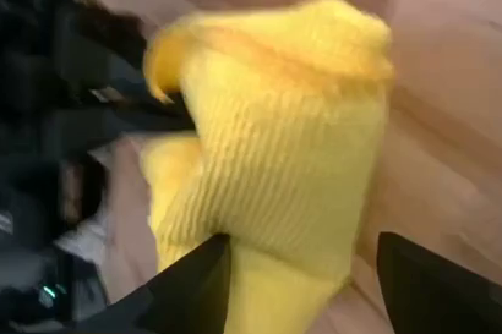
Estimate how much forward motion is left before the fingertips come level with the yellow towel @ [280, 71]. The yellow towel @ [280, 71]: 0.8cm.
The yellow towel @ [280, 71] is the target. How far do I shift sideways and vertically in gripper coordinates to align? The gripper should go 0.8cm left and 4.7cm up.
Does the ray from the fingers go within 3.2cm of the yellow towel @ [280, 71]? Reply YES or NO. NO.
